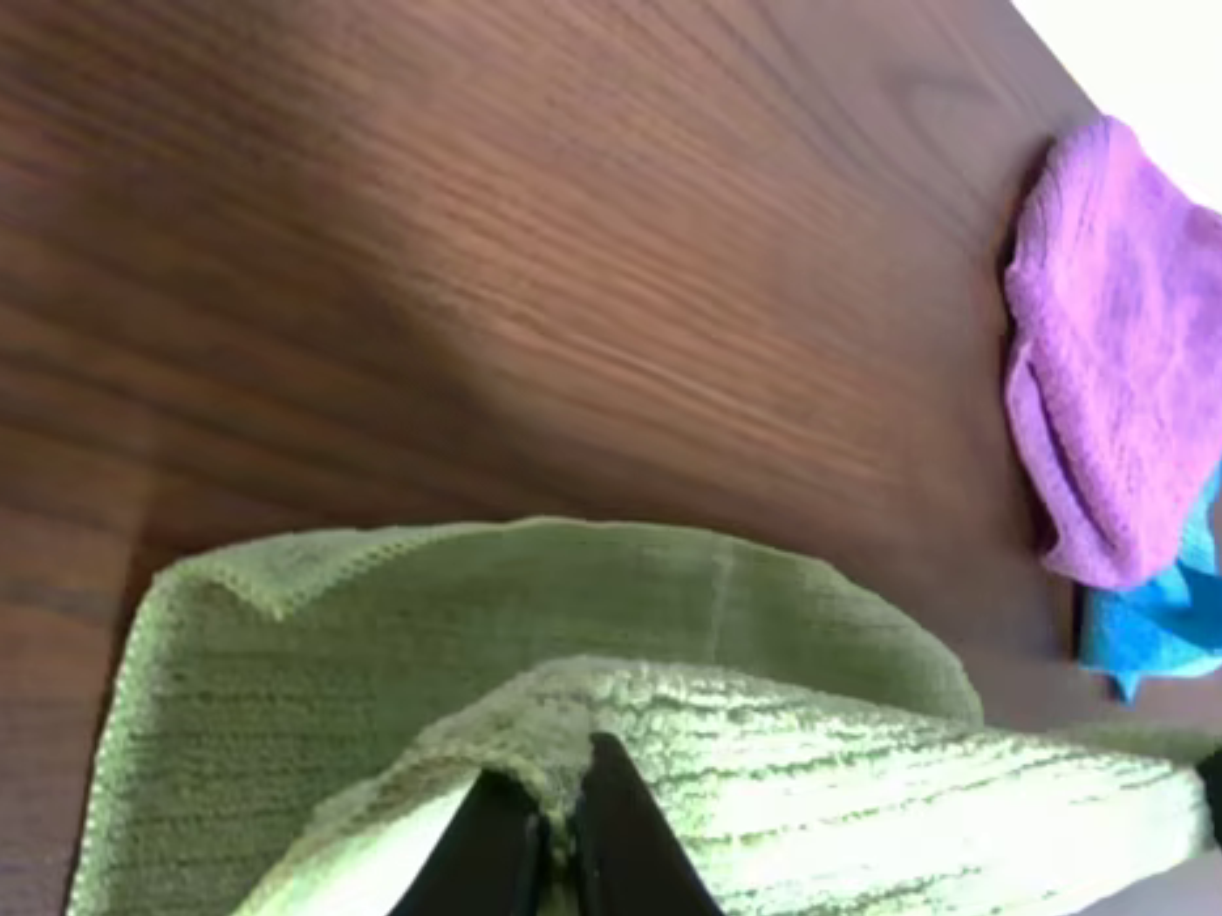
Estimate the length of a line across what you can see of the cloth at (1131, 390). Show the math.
Physical span ≈ 24.8 cm
Opposite edges: (1131, 132), (1131, 584)
Apparent span = 584 - 132 = 452 px
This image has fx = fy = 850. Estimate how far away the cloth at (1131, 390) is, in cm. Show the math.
Distance from the camera = focal length × physical span / apparent span = 850 × 24.8 / 452 = 46.6 cm
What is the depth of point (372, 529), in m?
0.185
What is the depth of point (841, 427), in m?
0.310
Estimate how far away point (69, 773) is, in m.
0.145
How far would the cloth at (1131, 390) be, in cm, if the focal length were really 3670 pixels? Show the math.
Distance from the camera = focal length × physical span / apparent span = 3670 × 24.8 / 452 = 201.4 cm
